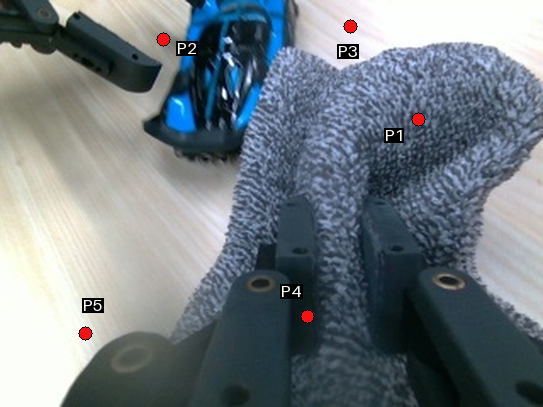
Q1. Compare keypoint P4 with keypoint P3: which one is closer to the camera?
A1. Keypoint P4 is nearer.

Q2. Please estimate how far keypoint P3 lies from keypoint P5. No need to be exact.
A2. I'd say 23 cm.

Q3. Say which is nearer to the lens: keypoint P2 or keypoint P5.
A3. That's keypoint P5.

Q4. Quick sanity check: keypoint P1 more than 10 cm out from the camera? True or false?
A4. false

